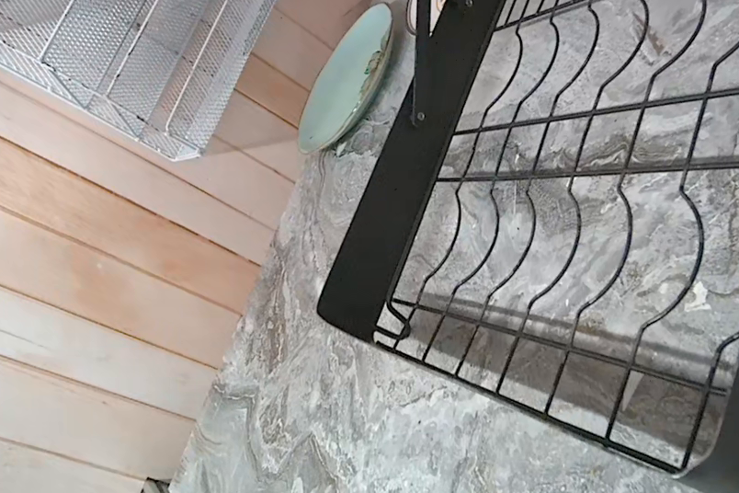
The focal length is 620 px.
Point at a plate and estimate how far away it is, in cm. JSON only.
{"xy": [357, 64], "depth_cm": 77.9}
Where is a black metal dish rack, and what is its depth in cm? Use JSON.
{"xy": [602, 225], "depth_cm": 34.7}
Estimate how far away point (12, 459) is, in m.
0.688
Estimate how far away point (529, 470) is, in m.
0.315
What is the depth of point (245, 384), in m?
0.643
